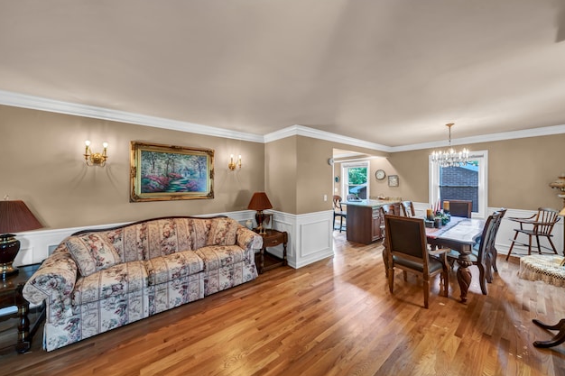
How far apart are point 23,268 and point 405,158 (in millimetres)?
7098

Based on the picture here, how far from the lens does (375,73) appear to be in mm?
1936

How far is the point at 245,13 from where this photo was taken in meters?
1.26

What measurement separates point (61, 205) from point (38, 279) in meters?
1.19

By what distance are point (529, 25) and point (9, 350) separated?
4.63m

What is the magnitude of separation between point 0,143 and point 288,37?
3310 mm

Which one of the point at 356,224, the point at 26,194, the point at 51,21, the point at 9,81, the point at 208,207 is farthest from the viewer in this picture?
the point at 356,224

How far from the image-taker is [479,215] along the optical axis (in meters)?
4.64

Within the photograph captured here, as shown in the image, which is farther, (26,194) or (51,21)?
(26,194)

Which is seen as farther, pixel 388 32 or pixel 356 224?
pixel 356 224

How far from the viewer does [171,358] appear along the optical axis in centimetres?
185

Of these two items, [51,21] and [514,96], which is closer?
[51,21]

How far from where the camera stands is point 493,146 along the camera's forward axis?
4.41 metres

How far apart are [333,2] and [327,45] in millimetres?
380

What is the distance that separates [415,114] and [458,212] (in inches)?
98.2

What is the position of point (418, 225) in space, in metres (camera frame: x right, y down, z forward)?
(1.56, 0.43, 2.47)

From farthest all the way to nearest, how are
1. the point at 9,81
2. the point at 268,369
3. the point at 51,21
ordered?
the point at 9,81
the point at 268,369
the point at 51,21

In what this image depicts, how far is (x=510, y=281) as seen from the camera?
310 cm

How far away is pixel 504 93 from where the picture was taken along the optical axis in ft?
7.78

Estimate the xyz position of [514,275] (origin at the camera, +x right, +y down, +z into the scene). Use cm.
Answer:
(356, 134, 329)

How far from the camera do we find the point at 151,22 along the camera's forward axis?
4.36 ft

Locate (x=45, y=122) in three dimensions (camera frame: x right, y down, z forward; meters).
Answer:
(-2.83, -0.79, 2.60)

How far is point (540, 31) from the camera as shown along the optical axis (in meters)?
1.38
